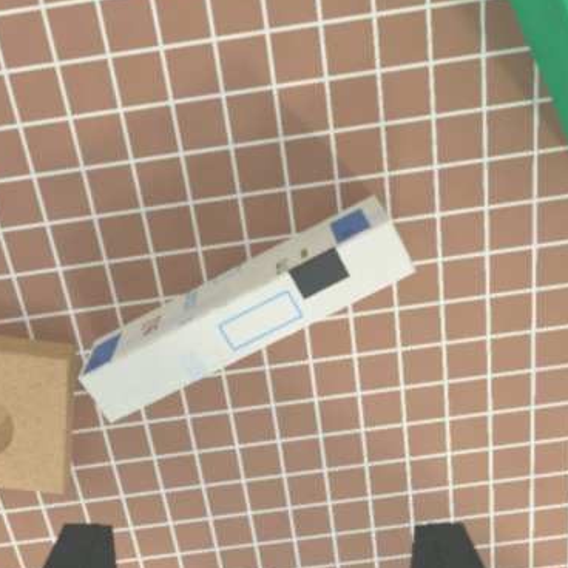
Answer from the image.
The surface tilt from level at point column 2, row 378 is 0°.
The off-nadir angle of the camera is 22°.
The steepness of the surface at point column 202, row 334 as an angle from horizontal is 0°.
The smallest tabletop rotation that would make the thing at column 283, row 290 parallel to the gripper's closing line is 29°.
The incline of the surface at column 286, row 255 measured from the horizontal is 90°.
